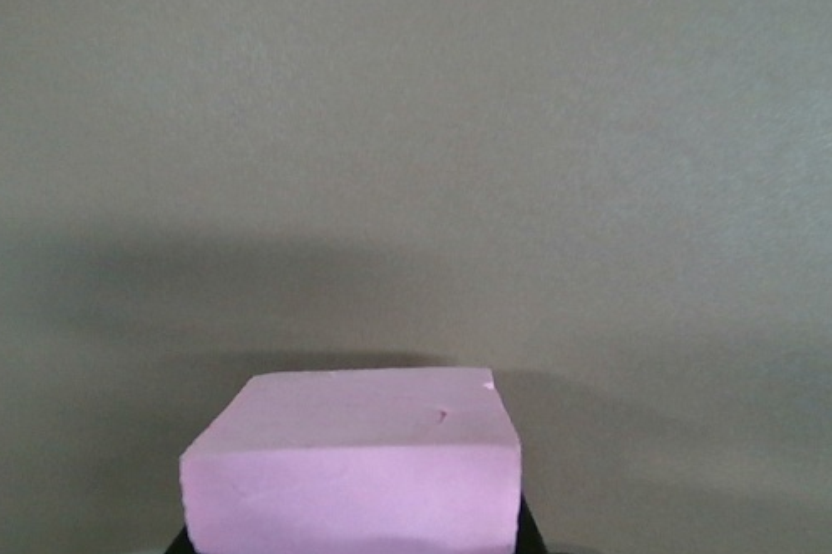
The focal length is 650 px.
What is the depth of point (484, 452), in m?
0.124
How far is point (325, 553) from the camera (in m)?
0.129
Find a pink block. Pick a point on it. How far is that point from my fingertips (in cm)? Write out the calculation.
Where the fingertips would meet: pixel (368, 502), depth ≈ 16.4 cm
Pink block: pixel (352, 494), depth ≈ 12.6 cm
Forward = object depth - fingertip depth = 12.6 - 16.4 = -3.8 cm
Right of the fingertips ≈ -0.1 cm
Down from the fingertips ≈ -1.5 cm
Total distance = √(forward² + right² + down²) = √((-3.8)² + (-0.1)² + (-1.5)²) = 4.1 cm
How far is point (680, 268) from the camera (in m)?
0.196
